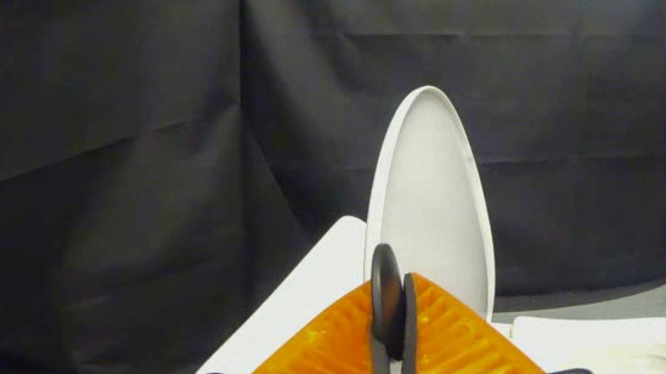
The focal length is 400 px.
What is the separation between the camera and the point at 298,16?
94.4cm

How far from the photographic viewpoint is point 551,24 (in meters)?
0.83

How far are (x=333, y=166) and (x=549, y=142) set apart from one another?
59.8 centimetres

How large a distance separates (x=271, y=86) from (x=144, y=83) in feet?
1.17

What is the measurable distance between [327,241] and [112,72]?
1.848 feet

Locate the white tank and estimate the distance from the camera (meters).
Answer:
[302, 302], 0.389 meters

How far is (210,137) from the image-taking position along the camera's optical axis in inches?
36.47

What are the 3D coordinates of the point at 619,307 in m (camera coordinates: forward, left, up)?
(1.001, -0.880, -0.508)

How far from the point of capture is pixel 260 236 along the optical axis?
1115 millimetres

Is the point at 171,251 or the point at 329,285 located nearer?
the point at 329,285

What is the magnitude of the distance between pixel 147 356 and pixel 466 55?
1199 mm

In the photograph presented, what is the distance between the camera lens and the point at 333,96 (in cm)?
102.3

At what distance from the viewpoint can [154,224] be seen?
82.4cm

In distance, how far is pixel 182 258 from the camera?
0.90m

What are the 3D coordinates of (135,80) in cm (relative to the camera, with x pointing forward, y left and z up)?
(72.3, 41.6, 22.4)

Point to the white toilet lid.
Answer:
[432, 199]

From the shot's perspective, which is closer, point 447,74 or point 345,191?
point 447,74

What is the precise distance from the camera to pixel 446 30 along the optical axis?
90.3 centimetres
